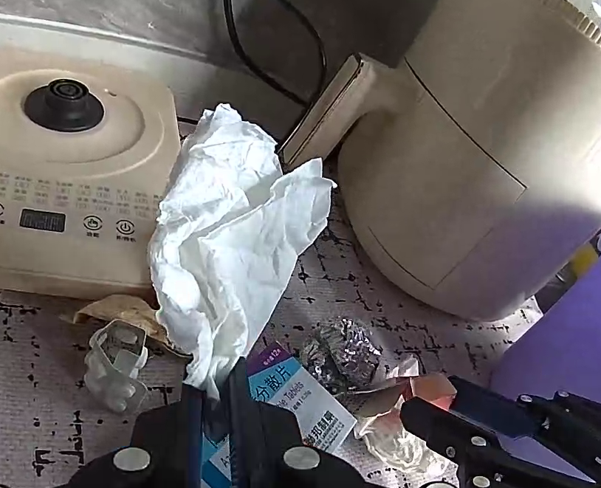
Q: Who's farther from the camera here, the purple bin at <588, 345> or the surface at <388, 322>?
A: The farther one is the surface at <388, 322>.
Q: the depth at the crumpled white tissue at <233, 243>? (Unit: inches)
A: The depth is 4.9 inches.
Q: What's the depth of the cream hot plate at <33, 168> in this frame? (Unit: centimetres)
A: That's 22.4 centimetres.
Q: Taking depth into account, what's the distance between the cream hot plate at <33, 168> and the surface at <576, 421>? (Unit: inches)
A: About 12.5 inches, straight-line.
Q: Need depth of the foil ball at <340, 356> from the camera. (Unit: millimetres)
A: It's roughly 262 millimetres from the lens.
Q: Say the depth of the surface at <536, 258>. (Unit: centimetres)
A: 32.9 centimetres or so.
